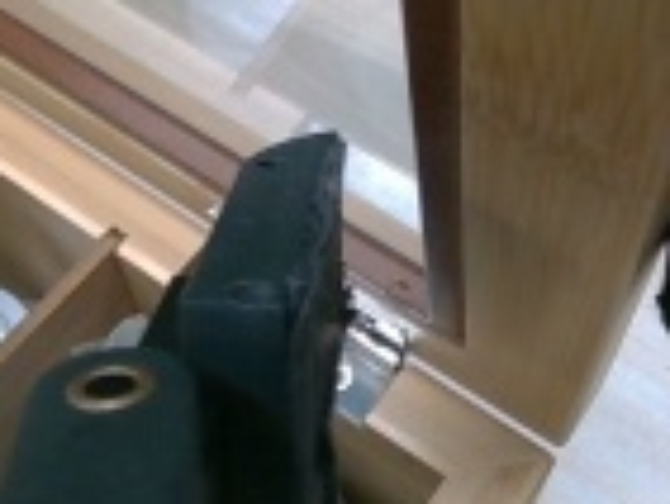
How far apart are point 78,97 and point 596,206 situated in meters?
0.119

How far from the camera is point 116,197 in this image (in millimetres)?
180

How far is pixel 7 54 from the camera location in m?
0.187

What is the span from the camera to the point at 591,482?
9.04 inches

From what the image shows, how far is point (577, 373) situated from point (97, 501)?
0.075 m

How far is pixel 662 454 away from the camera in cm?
23.2

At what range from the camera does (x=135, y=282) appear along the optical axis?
0.584 feet

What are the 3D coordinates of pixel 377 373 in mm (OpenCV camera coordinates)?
(7, 19, 164)

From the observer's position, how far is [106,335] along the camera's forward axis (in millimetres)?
185

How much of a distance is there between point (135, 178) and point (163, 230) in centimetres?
1.2

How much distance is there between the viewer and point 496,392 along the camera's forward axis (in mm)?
156

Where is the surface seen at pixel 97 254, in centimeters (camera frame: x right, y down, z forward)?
(-3.9, 0.0, 17.5)

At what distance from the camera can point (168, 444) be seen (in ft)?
0.207

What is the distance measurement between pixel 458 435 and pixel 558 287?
0.062 m

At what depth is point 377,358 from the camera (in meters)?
0.165

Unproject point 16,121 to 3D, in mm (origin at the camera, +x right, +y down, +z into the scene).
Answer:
(-57, -24, 189)
